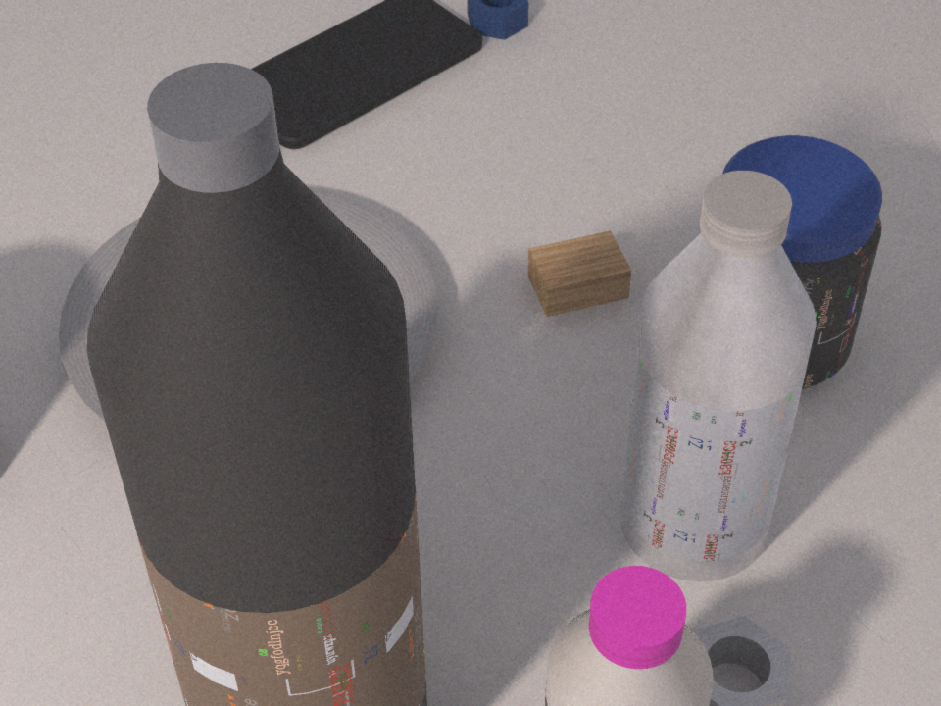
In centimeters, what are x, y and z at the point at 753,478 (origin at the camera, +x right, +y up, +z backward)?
(10.9, -4.8, -60.4)

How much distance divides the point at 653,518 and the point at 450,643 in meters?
0.096

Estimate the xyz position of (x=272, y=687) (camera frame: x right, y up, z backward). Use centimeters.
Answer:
(-6.3, -10.6, -49.4)

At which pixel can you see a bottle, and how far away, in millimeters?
(262, 418), 402 millimeters

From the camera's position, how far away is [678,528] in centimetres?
62.8

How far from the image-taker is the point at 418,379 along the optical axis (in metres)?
0.728

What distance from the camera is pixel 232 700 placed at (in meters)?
0.506

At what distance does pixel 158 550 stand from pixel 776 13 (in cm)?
58.9

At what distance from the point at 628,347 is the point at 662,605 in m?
0.264

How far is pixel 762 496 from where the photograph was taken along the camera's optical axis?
2.031ft

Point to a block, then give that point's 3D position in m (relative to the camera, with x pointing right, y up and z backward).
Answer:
(578, 273), at (0.052, 0.038, -0.747)

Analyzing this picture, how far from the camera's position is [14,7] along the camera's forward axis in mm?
925

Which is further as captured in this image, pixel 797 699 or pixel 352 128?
pixel 352 128

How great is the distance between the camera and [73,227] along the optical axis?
0.798 m

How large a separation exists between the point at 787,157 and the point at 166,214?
366 millimetres

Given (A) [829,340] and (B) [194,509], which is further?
(A) [829,340]

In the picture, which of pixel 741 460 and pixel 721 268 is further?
pixel 741 460

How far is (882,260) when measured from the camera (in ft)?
2.552

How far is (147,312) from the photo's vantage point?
39.9 centimetres
